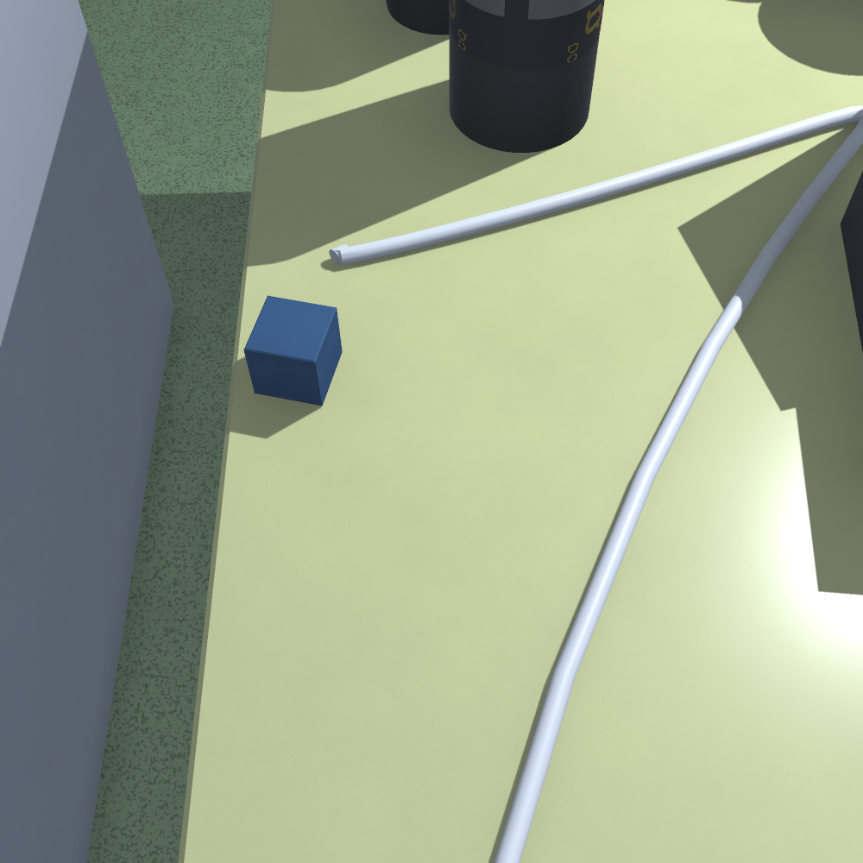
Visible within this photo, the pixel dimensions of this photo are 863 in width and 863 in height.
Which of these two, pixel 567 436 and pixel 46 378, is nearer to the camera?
pixel 567 436

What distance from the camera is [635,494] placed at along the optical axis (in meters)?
0.328

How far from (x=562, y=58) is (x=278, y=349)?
0.162 m

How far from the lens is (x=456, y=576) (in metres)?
0.320

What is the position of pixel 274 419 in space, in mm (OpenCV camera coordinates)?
(-53, -4, 354)

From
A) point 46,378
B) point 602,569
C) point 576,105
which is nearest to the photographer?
point 602,569

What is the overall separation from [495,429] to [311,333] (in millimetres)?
69

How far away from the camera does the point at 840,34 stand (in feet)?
1.557

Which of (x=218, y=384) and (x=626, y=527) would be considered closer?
(x=626, y=527)

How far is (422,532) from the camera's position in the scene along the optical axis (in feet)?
1.078

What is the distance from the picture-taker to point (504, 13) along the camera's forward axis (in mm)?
380

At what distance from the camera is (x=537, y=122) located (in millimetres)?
418

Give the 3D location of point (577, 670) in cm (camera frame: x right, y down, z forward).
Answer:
(4.2, 6.8, 29.8)

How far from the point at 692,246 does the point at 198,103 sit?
138.0cm

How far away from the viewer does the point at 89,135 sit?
104.5cm

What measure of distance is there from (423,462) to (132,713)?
830 mm

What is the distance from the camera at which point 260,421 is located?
0.354 m
